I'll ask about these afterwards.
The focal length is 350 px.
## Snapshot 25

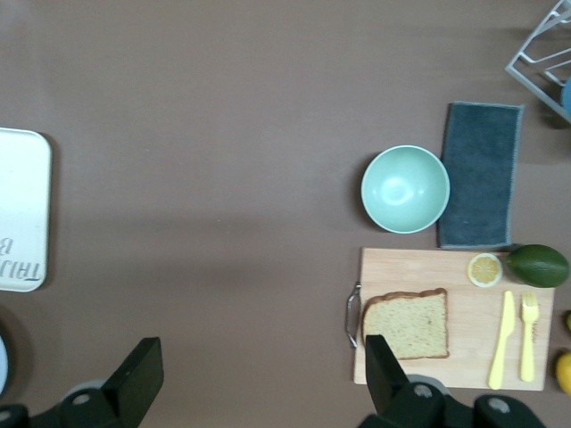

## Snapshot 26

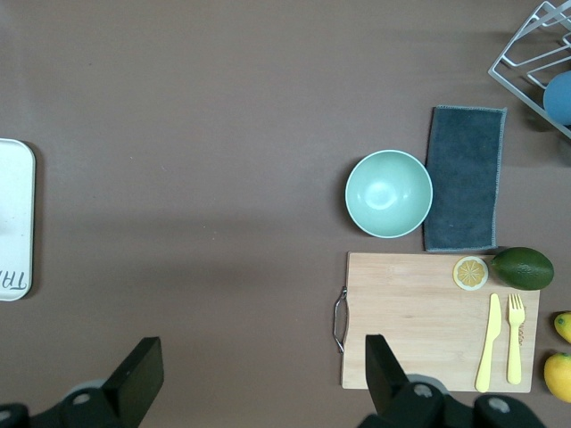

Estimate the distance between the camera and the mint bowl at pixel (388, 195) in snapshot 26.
approximately 56.1 cm
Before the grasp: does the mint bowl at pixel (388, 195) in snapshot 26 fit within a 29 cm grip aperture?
yes
